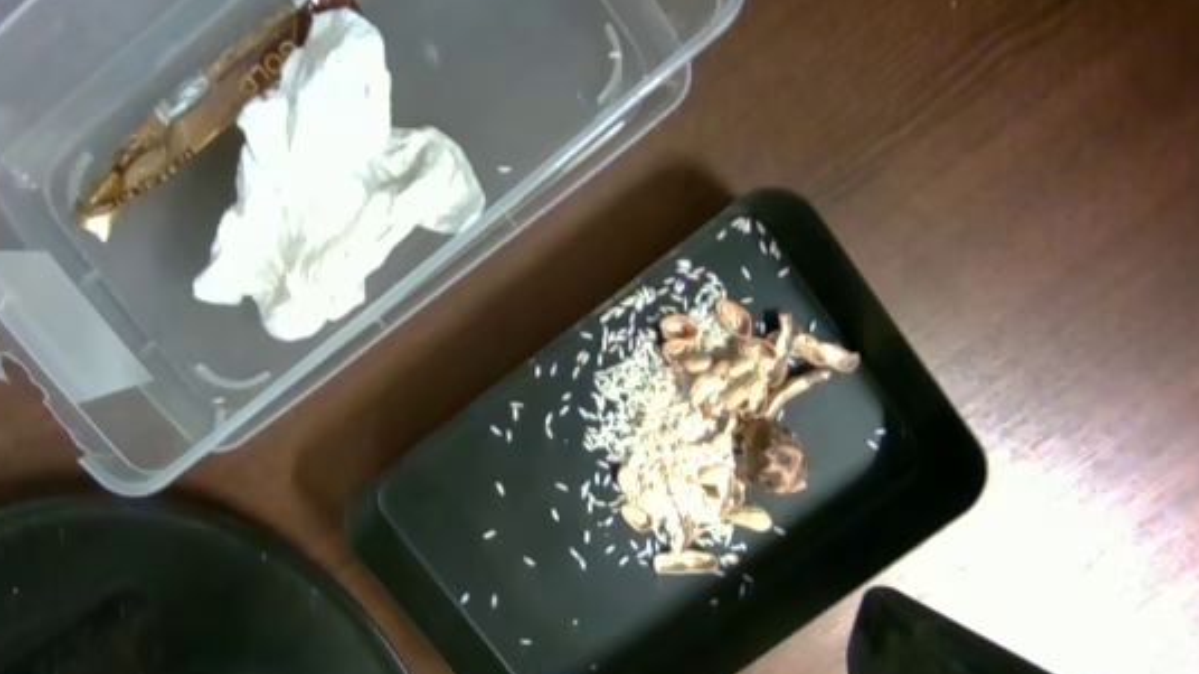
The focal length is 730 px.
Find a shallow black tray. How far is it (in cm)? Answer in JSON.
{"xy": [643, 637], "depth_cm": 39.0}
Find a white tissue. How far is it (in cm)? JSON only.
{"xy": [350, 180], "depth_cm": 33.3}
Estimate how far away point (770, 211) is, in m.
0.367
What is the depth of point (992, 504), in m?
0.381
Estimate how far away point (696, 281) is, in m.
0.372
